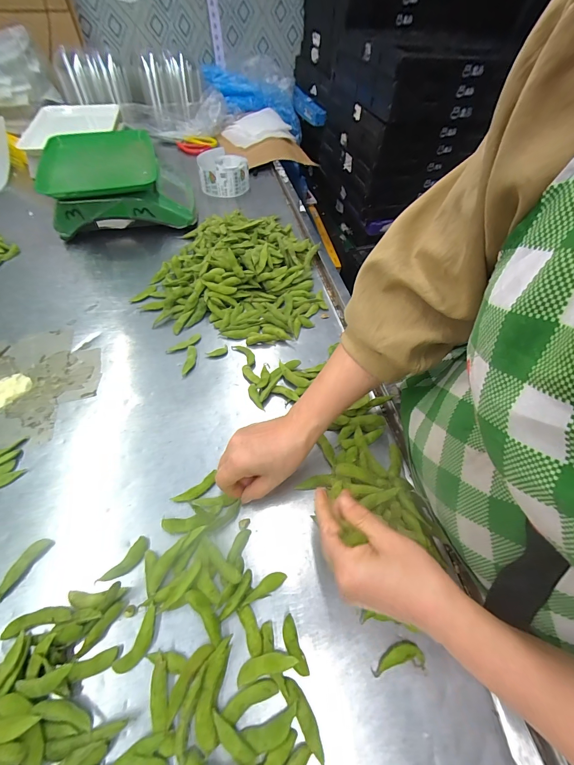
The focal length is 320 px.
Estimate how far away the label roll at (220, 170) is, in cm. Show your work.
Edge pixels: (198, 173), (249, 173)
Physical span: about 13.4 cm
Span in the image = 249 - 198 = 51 px
Depth = focal length * physical span / span in the image = 320 * 13.4 / 51 = 84.1 cm
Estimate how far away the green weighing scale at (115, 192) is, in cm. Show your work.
Edge pixels: (40, 193), (190, 193)
Physical span: about 34.3 cm
Span in the image = 190 - 40 = 150 px
Depth = focal length * physical span / span in the image = 320 * 34.3 / 150 = 73.2 cm
